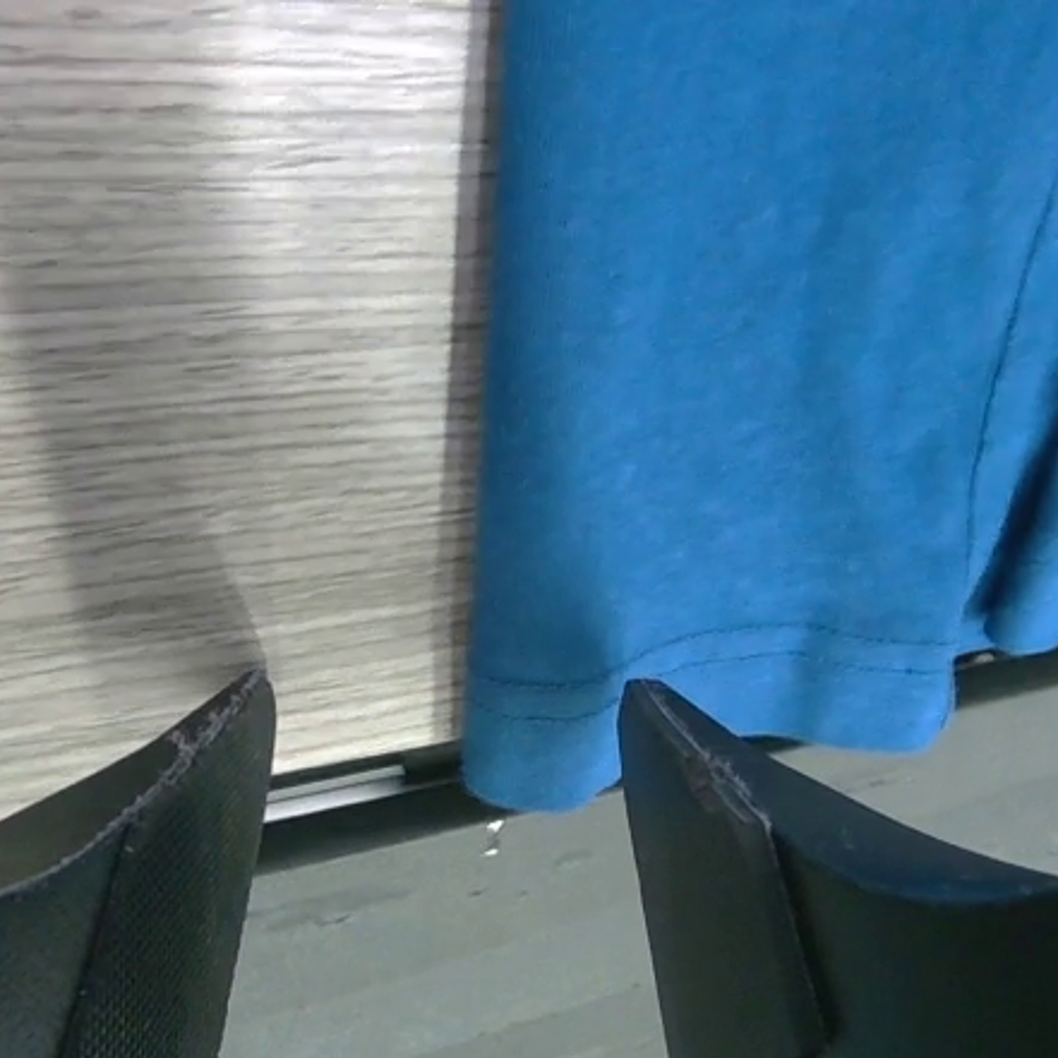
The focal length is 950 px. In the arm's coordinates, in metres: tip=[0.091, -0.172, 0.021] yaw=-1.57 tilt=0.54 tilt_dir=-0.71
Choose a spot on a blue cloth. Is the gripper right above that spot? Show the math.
Blue cloth: pixel (862, 361)
Where the gripper would land: (428, 663)
Gap right in the image ≈ 0.073 m
Gap up in the image ≈ 0.047 m
Image right, in the arm's axes = (cos(yaw), sin(yaw)) = (cos(-1.57), sin(-1.57)) = (0.001, -1.000)
Image up, in the arm's axes = (-sin(yaw), cos(yaw)) = (1.000, 0.001)
Move = gap right * image right + gap up * image up = 0.073 * (0.001, -1.000) + 0.047 * (1.000, 0.001) = (0.047, -0.073) m
New position = tip + move = (0.091, -0.172) + (0.047, -0.073) = (0.138, -0.245) m
Distance to move = sqrt(0.047^2 + (-0.073)^2) = 0.087 m
Lined up (within 0.02 m)? 0.087 >= 0.02, so no
